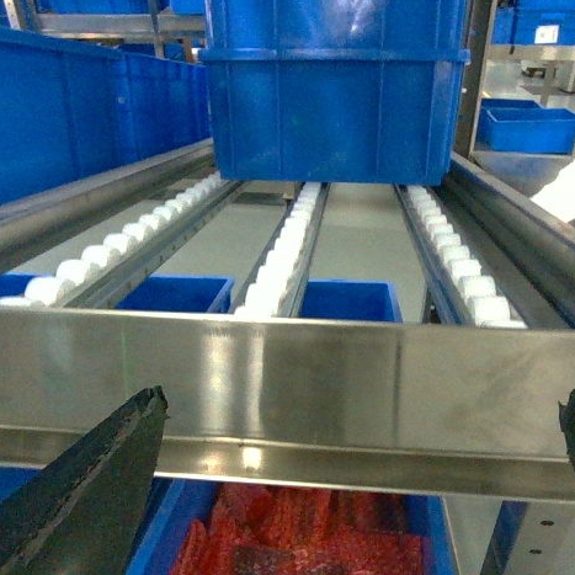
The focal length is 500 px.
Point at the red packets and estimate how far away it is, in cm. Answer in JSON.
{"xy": [294, 538], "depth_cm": 66.0}
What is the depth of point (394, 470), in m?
0.258
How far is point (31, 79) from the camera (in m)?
0.510
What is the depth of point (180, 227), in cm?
54.6
